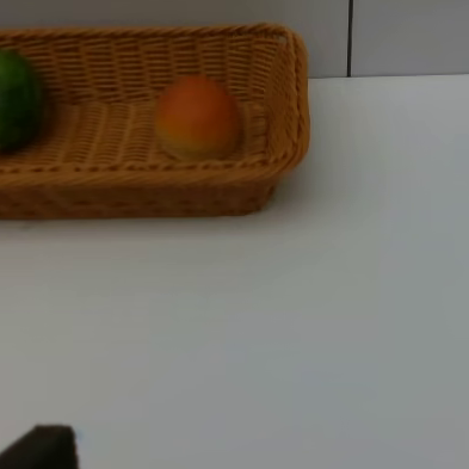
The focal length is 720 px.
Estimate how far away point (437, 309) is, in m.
0.48
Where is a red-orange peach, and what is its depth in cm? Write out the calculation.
Position in the image: (197, 117)
Edges: (155, 117), (241, 117)
Size in the image = 241 − 155 = 86 px
True size ≈ 6.6 cm
Depth = focal length × true size / size in the image = 720 × 6.6 / 86 = 55.3 cm
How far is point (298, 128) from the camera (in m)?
0.52
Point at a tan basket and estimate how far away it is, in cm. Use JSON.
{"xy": [100, 190], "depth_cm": 50.4}
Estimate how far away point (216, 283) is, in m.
0.50
